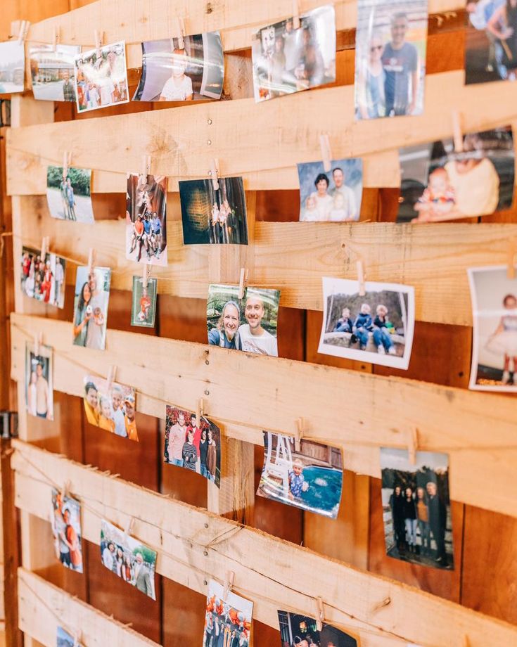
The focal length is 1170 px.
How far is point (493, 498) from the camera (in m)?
1.427
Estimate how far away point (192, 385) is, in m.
1.765
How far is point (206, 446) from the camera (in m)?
1.747
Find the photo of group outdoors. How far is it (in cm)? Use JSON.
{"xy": [417, 508], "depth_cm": 149.0}
